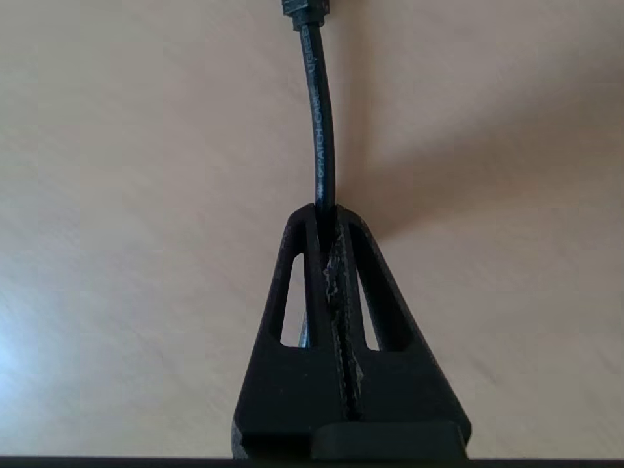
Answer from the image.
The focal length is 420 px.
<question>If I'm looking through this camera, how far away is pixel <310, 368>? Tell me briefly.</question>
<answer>The depth is 3.2 inches.</answer>
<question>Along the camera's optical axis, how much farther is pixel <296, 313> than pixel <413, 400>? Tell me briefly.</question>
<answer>About 2.9 inches further away.</answer>
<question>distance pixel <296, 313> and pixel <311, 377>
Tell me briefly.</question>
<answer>Looks like 2.7 inches.</answer>
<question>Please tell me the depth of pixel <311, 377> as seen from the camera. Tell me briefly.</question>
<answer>3.1 inches.</answer>
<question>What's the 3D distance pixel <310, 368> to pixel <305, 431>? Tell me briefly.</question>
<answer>Just about 0.6 inches.</answer>
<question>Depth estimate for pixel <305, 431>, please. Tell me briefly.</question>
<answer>Roughly 2.7 inches from the viewpoint.</answer>
